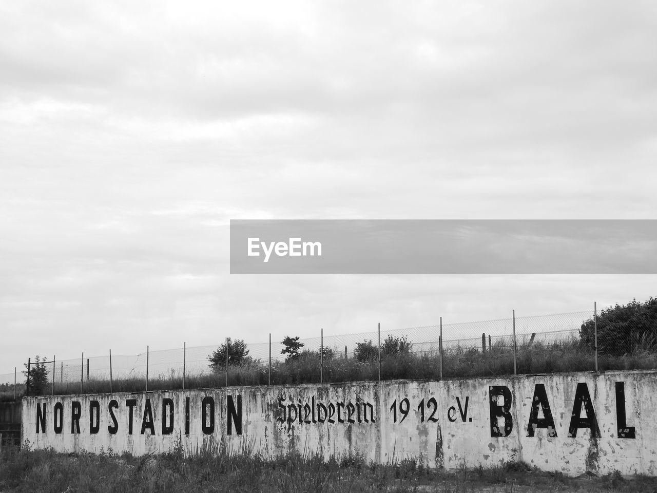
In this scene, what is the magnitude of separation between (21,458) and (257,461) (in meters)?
16.4

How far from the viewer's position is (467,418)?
73.5ft

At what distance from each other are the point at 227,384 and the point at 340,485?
697 inches

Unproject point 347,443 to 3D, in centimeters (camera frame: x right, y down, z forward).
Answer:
(64, 678, 2486)

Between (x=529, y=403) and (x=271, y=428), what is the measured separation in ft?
33.1

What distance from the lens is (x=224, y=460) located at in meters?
17.7

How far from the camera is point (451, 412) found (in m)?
22.8

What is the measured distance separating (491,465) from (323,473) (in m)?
9.96

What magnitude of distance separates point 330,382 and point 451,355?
4.51 meters

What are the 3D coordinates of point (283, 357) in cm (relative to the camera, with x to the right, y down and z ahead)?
(-181, 449, 2925)

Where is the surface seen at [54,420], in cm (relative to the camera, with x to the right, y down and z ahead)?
(-1373, 869, 3622)

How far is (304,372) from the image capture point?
27594 mm

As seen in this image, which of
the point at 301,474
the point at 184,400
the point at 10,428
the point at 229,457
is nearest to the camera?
the point at 301,474

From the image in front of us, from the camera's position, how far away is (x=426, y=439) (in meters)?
23.1

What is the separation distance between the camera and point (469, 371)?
926 inches

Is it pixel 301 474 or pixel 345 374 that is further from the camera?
pixel 345 374

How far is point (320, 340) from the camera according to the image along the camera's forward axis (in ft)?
90.9

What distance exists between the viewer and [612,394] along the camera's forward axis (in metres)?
20.0

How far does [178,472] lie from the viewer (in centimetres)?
1841

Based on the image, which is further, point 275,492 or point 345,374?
point 345,374

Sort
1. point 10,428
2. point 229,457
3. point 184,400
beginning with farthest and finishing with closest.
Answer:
point 10,428 > point 184,400 > point 229,457

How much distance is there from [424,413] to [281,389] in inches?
244

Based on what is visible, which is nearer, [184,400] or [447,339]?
[447,339]
